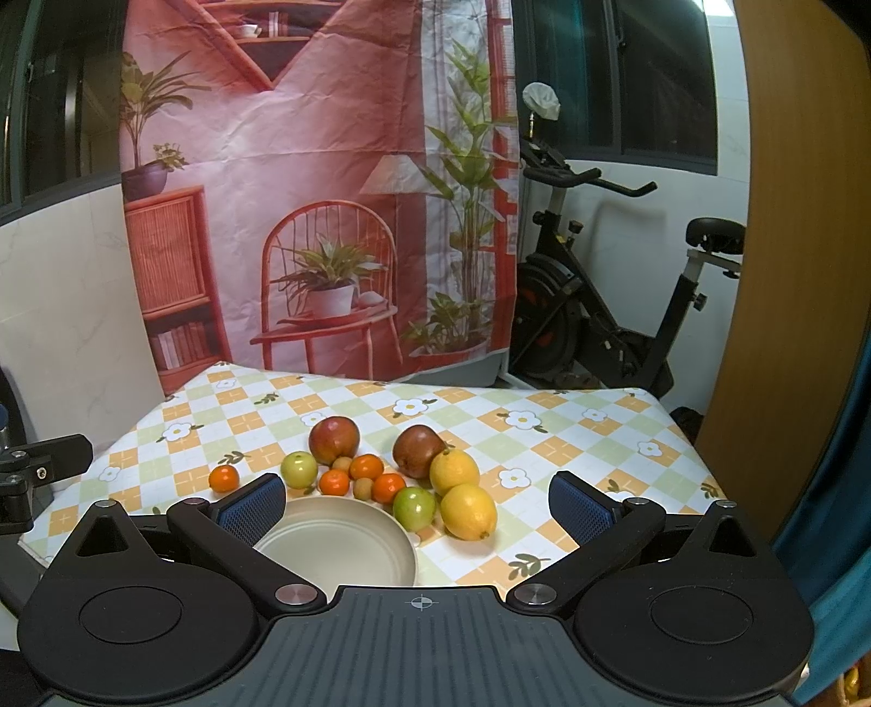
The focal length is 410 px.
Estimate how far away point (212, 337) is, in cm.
108.2
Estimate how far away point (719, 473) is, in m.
0.72
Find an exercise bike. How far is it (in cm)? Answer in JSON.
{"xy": [564, 325], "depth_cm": 157.3}
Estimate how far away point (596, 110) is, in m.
1.47
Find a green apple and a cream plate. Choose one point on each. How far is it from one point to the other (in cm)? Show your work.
Green apple: at (298, 467), depth: about 51.1 cm
Cream plate: at (333, 541), depth: about 43.5 cm
Difference across the image: about 9.3 cm
Depth difference = 51.1 - 43.5 = 7.6 cm
Total distance = sqrt(difference across the image^2 + depth difference^2) = sqrt(9.3^2 + 7.6^2) = 12.0 cm
